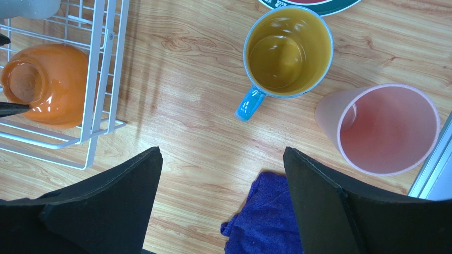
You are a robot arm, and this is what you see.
Query: right or left: where does the mug at (289, 46) have to go to get to the pink cup at (377, 120)?
[A] left
[B] right
Result: B
Query: With the pink cup at (377, 120) as the fixed target, is the mug at (289, 46) moved down or up in the image?
[A] down
[B] up
Result: A
Query: Is a 20 cm forward movement of the gripper going to overshoot the pink cup at (377, 120) with the fingertips?
[A] No
[B] Yes
Result: B
